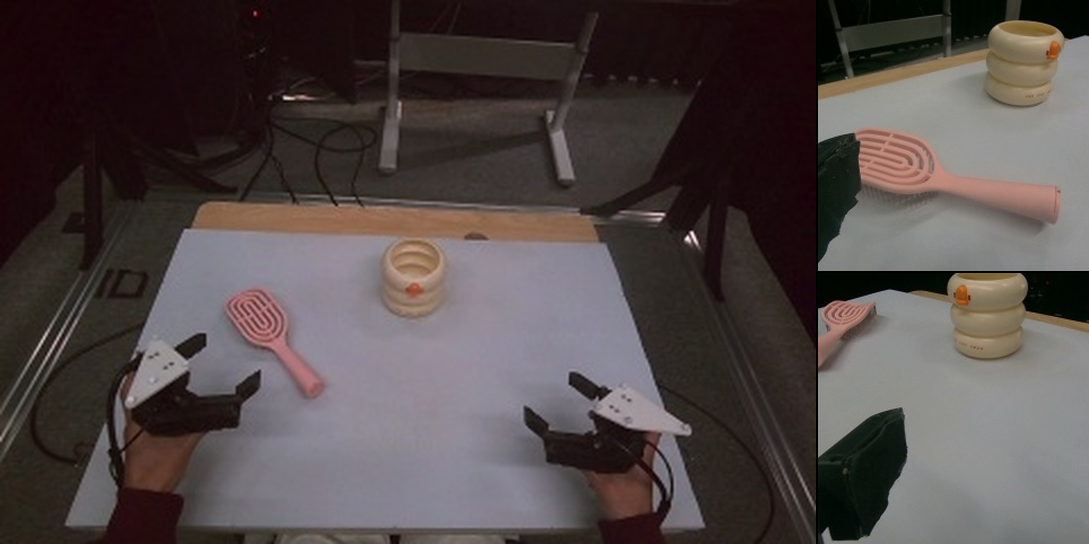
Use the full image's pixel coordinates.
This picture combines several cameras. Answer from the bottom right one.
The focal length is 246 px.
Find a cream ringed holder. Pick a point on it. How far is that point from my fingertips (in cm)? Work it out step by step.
Where the fingertips would meet: pixel (1004, 422), depth ≈ 11.2 cm
Cream ringed holder: pixel (989, 315), depth ≈ 29.7 cm
Forward = object depth - fingertip depth = 29.7 - 11.2 = 18.5 cm
Right of the fingertips ≈ -0.4 cm
Down from the fingertips ≈ -11.9 cm
Total distance = √(forward² + right² + down²) = √(18.5² + (-0.4)² + (-11.9)²) = 22.0 cm
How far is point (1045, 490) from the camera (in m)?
0.181
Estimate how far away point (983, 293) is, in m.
0.280
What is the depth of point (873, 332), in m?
0.422
